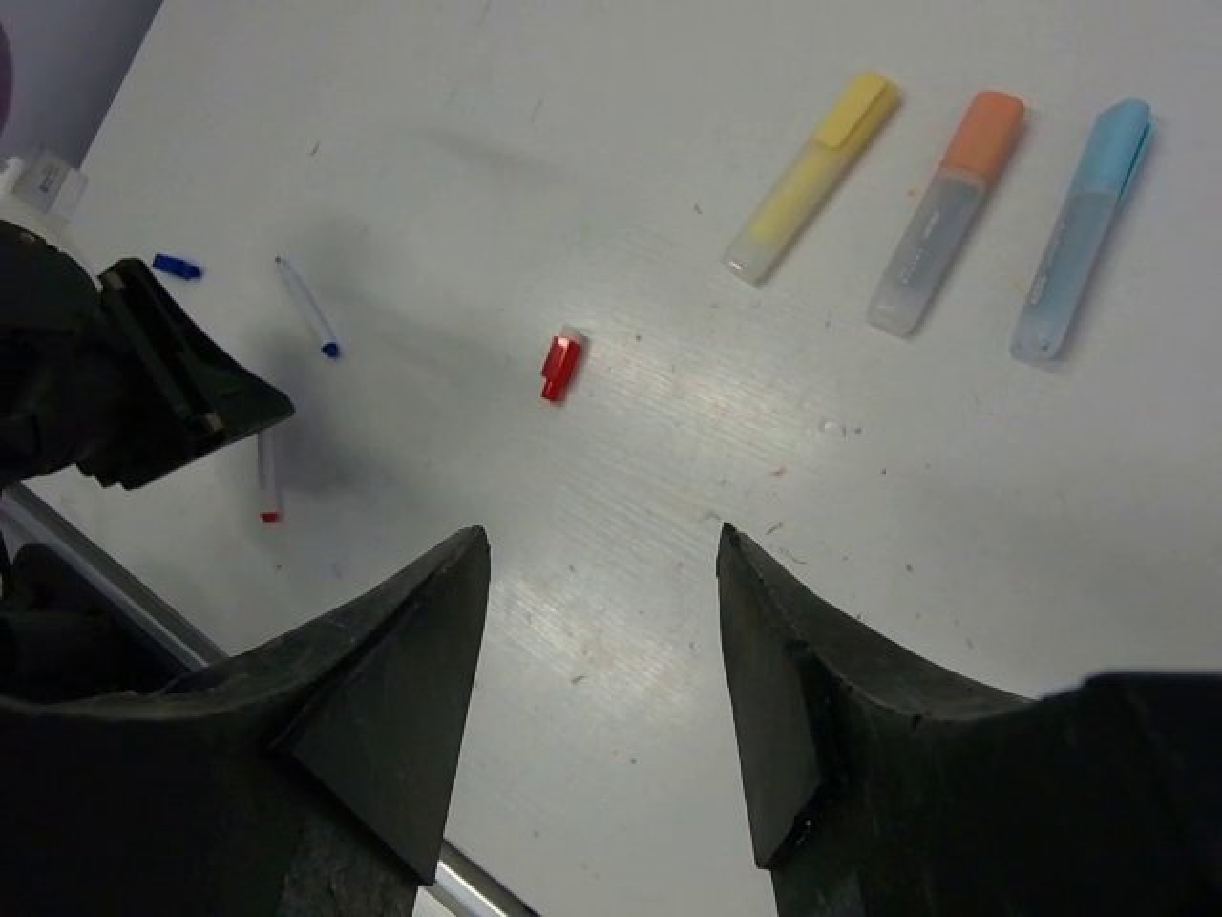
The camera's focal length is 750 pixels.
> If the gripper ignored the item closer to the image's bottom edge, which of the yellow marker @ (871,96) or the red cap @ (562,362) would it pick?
the yellow marker
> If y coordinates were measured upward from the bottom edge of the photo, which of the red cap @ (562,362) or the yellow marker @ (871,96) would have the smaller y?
the red cap
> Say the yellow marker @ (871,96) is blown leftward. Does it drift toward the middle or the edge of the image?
the middle
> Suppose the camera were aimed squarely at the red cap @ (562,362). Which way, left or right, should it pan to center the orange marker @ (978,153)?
right
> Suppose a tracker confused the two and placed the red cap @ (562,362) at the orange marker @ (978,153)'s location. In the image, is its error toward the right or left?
right
